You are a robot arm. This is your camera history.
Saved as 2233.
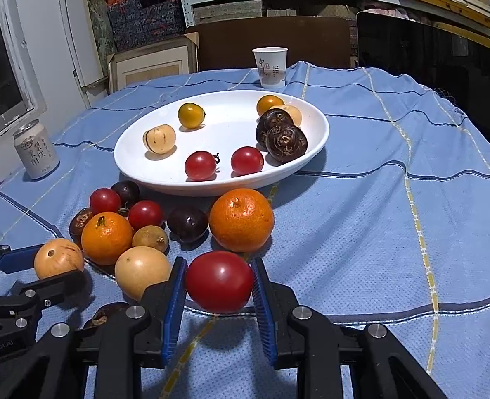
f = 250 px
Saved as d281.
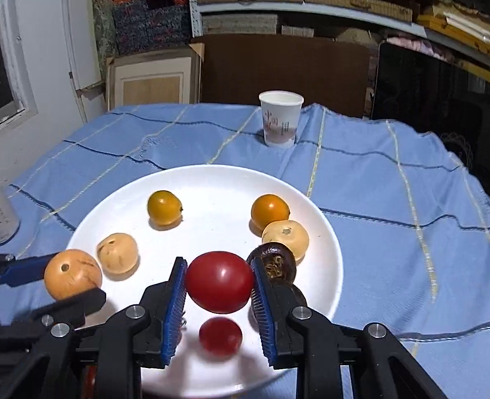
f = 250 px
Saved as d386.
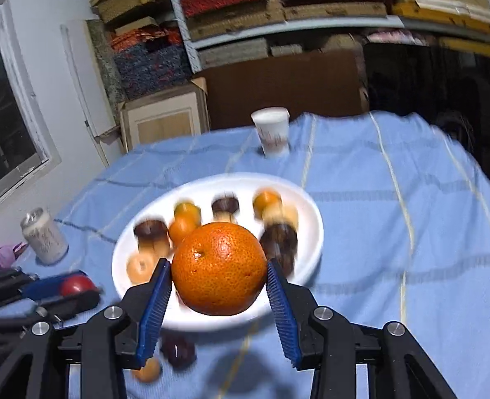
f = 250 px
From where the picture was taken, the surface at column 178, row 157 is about 615mm away.
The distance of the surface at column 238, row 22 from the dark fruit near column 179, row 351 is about 1384mm.
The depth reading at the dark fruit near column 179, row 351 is 187mm.
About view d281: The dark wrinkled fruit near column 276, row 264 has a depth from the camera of 193mm.
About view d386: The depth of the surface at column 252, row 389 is 168mm.
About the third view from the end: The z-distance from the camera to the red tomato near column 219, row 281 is 106mm.
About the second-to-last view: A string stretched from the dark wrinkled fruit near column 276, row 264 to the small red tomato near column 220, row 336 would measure 70mm.
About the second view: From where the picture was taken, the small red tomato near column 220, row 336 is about 155mm away.
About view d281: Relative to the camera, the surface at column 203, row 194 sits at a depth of 303mm.
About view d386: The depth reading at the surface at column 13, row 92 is 873mm.
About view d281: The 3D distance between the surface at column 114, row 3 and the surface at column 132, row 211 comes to 1672mm.
